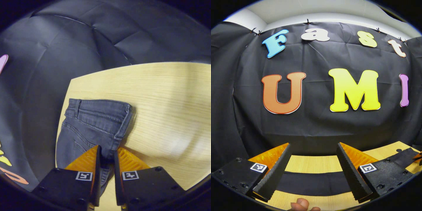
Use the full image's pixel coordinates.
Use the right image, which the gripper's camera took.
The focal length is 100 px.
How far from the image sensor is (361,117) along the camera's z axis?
0.520m

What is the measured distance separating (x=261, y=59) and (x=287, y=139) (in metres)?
0.692

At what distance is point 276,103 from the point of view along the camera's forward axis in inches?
21.39

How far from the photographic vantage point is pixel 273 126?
538 millimetres

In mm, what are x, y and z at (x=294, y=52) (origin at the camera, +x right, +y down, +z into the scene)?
(-158, -424, 554)

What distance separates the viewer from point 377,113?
51.4 centimetres

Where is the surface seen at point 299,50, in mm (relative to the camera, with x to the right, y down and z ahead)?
(-118, -438, 553)

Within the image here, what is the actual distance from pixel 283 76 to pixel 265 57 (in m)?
0.280

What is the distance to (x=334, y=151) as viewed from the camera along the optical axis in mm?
544

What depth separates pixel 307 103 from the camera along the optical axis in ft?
1.760

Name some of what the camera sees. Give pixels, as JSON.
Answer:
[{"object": "dark band", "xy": [314, 183]}]

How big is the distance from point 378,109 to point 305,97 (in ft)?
1.560

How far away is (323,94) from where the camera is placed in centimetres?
53.6

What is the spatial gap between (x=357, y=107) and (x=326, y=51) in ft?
1.514

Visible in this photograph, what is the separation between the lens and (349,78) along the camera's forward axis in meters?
0.522
